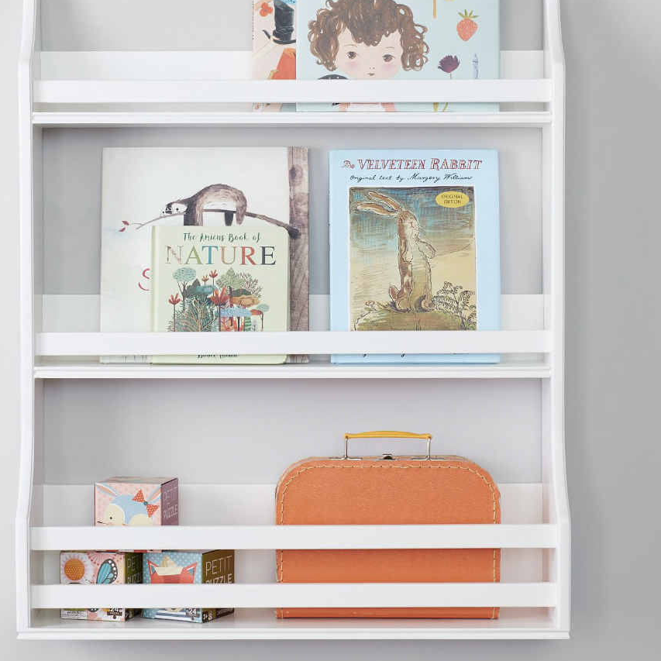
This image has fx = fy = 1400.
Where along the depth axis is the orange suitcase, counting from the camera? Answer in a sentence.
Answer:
From the look of it, the orange suitcase is 1.57 m from the camera.
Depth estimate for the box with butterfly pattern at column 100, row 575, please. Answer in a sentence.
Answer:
The box with butterfly pattern at column 100, row 575 appears at a camera distance of 1.57 m.
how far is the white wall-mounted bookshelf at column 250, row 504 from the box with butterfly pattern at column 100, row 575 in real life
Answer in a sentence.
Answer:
The segment joining the box with butterfly pattern at column 100, row 575 and the white wall-mounted bookshelf at column 250, row 504 has a length of 0.19 m.
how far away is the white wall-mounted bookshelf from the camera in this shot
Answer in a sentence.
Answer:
From where the picture was taken, the white wall-mounted bookshelf is about 1.63 m away.
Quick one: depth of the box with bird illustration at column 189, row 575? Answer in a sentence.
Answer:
The depth of the box with bird illustration at column 189, row 575 is 1.57 m.
